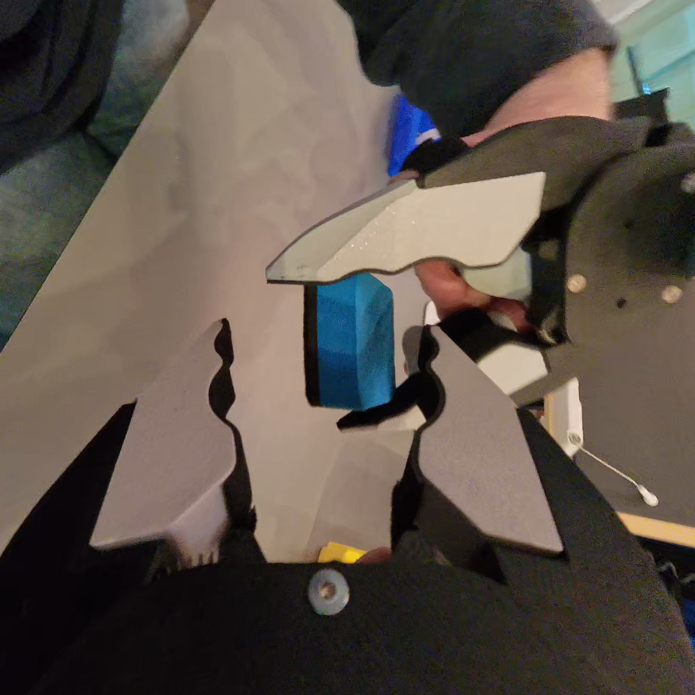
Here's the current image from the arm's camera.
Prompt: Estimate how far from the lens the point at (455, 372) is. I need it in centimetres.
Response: About 10 centimetres.

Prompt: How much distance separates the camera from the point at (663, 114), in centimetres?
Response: Its depth is about 115 centimetres.

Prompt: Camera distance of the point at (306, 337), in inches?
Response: I'd estimate 5 inches.

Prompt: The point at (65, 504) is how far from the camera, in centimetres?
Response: 6 centimetres from the camera.

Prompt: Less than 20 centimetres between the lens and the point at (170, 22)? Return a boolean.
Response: False

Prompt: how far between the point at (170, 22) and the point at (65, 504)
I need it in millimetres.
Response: Roughly 430 millimetres in a straight line.

